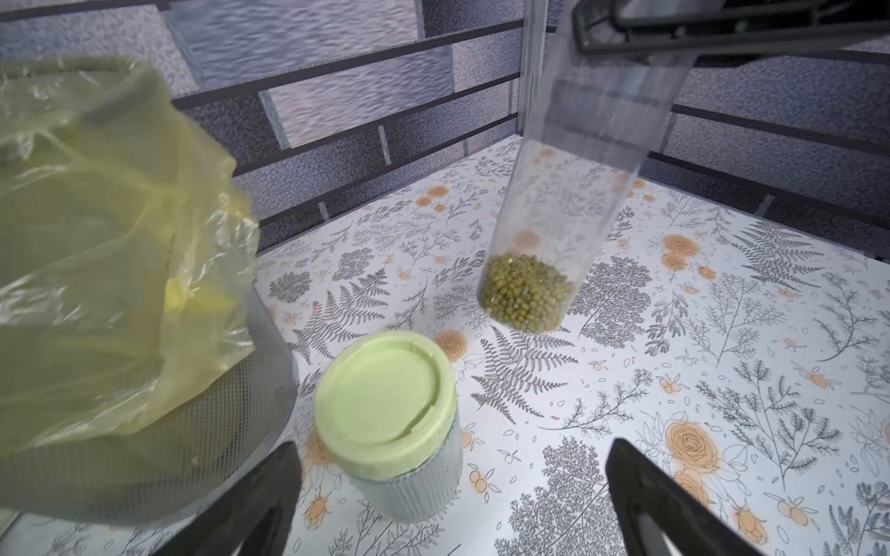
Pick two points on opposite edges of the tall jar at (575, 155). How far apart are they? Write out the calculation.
True size ~ 13.1 cm
Endpoints: (503, 323), (618, 59)
Size in the image = sqrt((618 - 503)**2 + (323 - 59)**2) = 288 px
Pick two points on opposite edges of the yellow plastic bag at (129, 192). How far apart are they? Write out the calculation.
True size ~ 20.8 cm
Endpoints: (129, 61), (129, 432)
Size in the image = 432 - 61 = 371 px
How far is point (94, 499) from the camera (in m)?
0.207
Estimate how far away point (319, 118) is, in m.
0.508
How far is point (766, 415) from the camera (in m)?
0.285
